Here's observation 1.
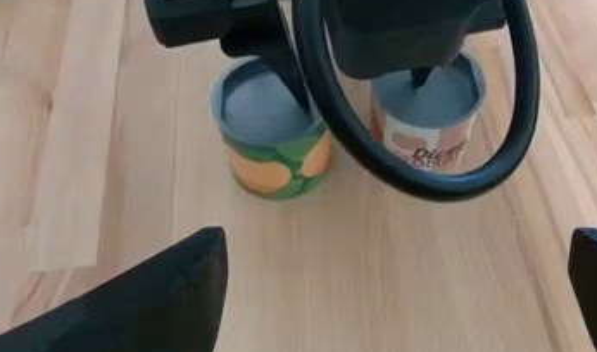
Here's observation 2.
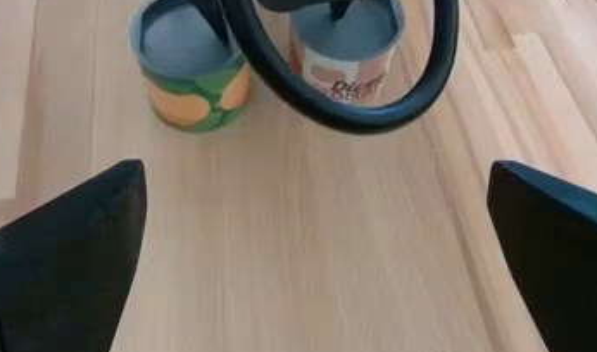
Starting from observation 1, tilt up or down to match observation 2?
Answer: Down
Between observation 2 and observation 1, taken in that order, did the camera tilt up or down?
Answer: Up
